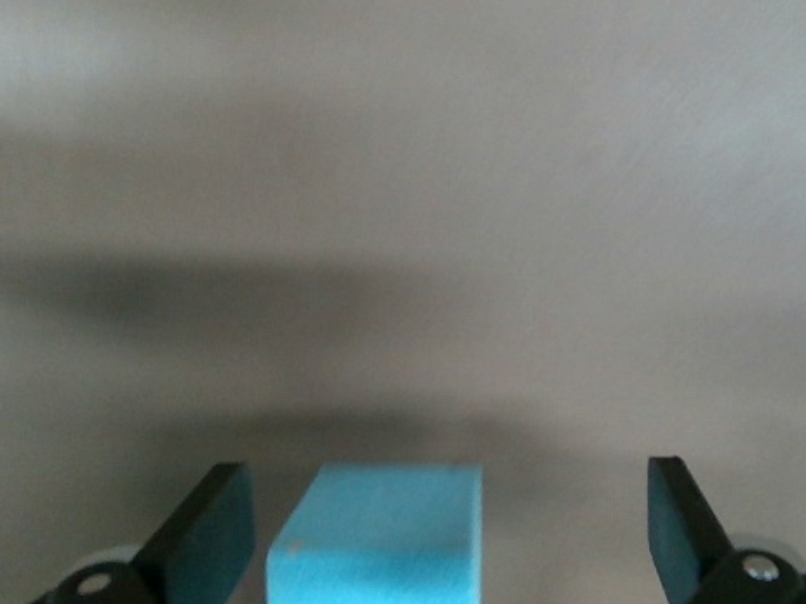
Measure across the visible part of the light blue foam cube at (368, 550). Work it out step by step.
Physical span ≈ 6.0 cm
Opposite edges: (270, 550), (481, 550)
Span in pixels = 481 - 270 = 211 px
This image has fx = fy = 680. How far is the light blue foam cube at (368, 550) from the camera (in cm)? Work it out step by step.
Depth = focal length * physical span / span in pixels = 680 * 6.0 / 211 = 19.3 cm
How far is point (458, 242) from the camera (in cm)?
24.8
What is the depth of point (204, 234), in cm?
25.0
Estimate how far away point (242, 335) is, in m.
0.25
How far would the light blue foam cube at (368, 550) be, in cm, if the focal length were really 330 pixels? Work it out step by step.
Depth = focal length * physical span / span in pixels = 330 * 6.0 / 211 = 9.4 cm
